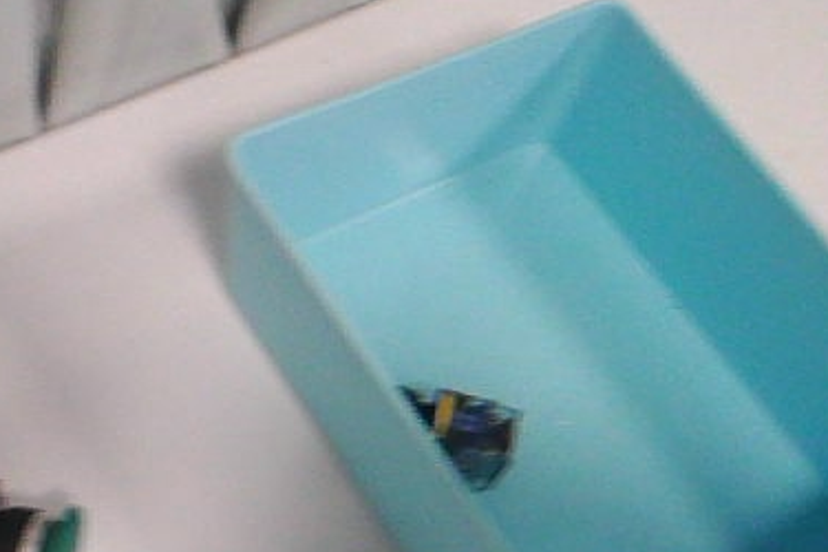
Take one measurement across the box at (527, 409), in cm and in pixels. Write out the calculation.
True size ~ 25.1 cm
Endpoints: (391, 526), (782, 192)
Size in the image = sqrt((782 - 391)**2 + (526 - 192)**2) = 514 px
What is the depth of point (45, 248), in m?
0.516
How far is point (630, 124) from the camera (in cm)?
57.7
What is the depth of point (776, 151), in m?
0.688
